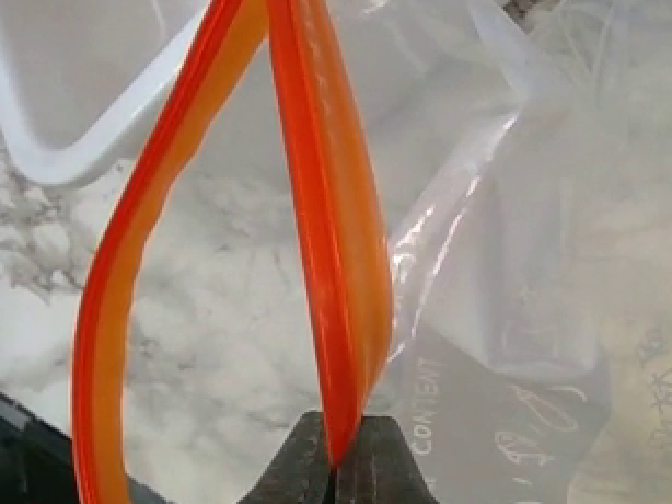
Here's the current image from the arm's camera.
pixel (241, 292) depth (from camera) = 51.4 cm.
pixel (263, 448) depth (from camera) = 48.9 cm.
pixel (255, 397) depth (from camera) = 49.7 cm.
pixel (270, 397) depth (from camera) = 49.1 cm.
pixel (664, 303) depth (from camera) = 36.6 cm.
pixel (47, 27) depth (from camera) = 45.4 cm.
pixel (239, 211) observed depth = 52.4 cm.
